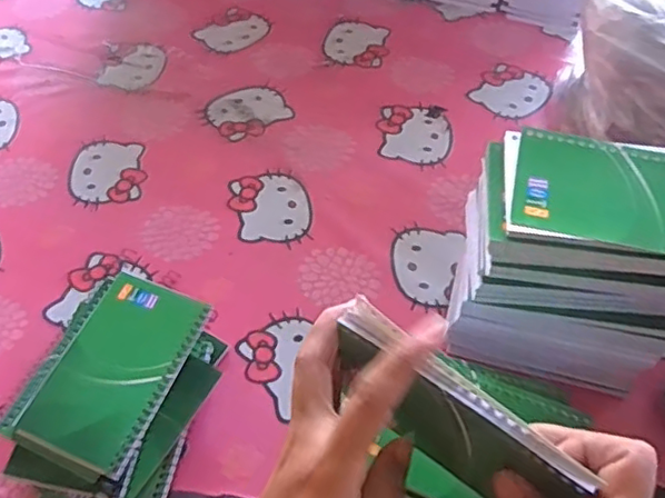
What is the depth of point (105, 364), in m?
0.455
